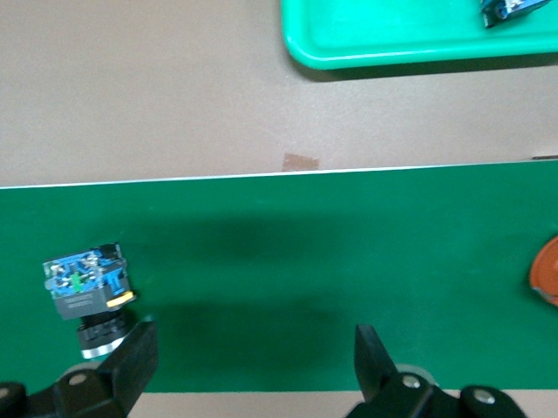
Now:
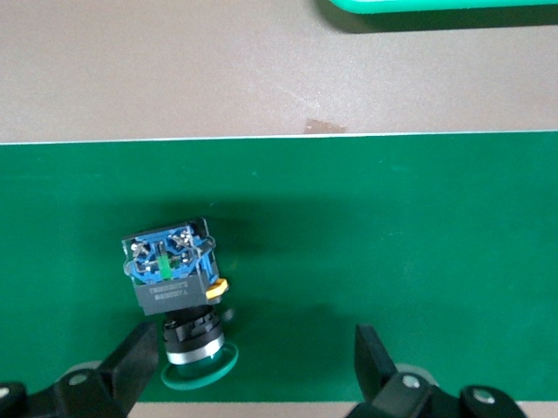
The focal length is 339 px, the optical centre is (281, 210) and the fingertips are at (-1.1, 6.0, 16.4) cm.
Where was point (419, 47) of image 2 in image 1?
[377, 91]
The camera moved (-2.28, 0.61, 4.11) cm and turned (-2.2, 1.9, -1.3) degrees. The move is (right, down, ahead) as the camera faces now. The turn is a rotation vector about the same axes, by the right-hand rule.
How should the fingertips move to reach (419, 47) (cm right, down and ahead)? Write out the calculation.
Match in image 1: (377, 91)
Lens distortion: small
With the camera's turn undone = (377, 91) rotated by (2.2, -1.9, 1.3) degrees = (369, 79)
Disparity in x = 369 − 419 = -50 px
Pixels from centre = 369 − 281 = 88 px
Depth = (focal length × move right − pixels from centre × move ahead) ÷ disparity = (339 × (-2.28) − 88 × 4.11) ÷ (-50) = (-772.92 − 361.68) ÷ (-50) = -1134.6 ÷ (-50) = 22.7 cm
Right of the camera ≈ 9.4 cm
Down from the camera ≈ -11.1 cm
Offset = (right, down, depth) − fingertips = (9.4, -11.1, 22.7) − (-1.1, 6.0, 16.4) = (10.5, -17.1, 6.3) cm
If I closed now, would that point be between the fingertips? no
